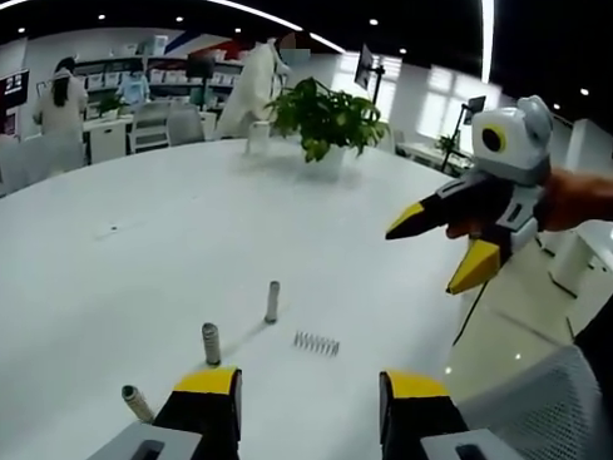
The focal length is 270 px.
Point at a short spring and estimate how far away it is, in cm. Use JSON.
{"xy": [312, 342], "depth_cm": 29.7}
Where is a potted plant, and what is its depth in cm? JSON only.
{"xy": [335, 120], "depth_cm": 71.6}
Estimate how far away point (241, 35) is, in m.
4.44
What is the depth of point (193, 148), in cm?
100.3
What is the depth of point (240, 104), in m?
1.37
